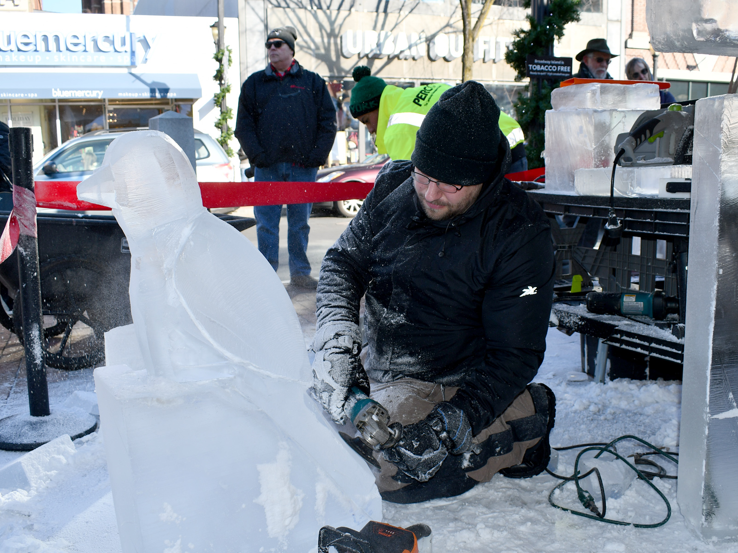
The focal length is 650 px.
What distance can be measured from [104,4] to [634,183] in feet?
75.1

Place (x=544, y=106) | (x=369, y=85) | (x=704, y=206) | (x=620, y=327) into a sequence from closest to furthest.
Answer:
(x=704, y=206), (x=620, y=327), (x=369, y=85), (x=544, y=106)

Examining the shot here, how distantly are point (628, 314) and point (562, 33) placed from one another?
5088mm

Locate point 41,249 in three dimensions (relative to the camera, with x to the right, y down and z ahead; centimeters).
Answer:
(-168, -14, 330)

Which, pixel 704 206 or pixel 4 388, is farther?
pixel 4 388

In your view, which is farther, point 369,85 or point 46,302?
point 369,85

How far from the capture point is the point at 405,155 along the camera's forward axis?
3612mm

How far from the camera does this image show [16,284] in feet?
10.9

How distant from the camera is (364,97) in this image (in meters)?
4.07

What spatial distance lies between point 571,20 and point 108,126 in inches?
450

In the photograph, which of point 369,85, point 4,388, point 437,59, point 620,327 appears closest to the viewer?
point 620,327

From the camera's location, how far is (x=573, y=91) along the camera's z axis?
3.47 metres

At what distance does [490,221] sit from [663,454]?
3.55 feet

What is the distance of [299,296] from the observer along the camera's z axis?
491 centimetres

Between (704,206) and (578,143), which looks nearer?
(704,206)

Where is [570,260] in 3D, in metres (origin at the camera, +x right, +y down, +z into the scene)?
(1.07, -0.09, 3.48)

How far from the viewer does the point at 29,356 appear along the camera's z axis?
8.50 feet

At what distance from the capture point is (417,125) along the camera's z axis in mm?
3596

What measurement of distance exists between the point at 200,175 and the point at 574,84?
6667 millimetres

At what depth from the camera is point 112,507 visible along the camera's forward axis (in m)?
2.00

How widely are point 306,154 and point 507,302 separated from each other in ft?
11.4

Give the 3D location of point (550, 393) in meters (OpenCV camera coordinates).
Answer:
(0.63, 0.41, 2.28)

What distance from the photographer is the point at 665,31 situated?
5.94 feet
